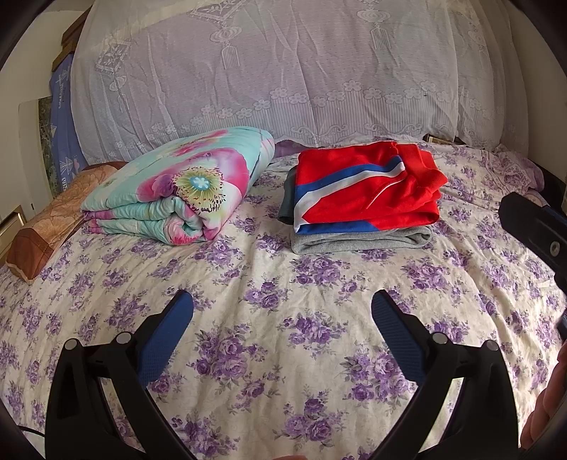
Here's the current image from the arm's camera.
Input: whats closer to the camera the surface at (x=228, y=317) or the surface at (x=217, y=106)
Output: The surface at (x=228, y=317).
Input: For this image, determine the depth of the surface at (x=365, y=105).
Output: About 509 mm.
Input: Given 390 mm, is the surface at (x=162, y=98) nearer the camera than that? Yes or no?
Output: No.
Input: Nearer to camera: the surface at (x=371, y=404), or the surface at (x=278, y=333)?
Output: The surface at (x=371, y=404).
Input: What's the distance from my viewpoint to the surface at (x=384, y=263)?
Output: About 290 mm.
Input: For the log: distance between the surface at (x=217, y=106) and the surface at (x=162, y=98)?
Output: About 216 mm.
